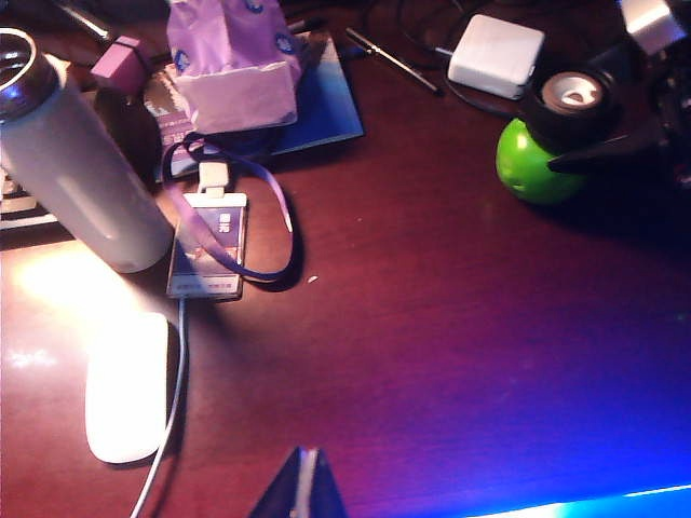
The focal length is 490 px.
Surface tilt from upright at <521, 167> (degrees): 19
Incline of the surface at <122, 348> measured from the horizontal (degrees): 8
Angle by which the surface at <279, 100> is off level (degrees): 85
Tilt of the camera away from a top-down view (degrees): 28
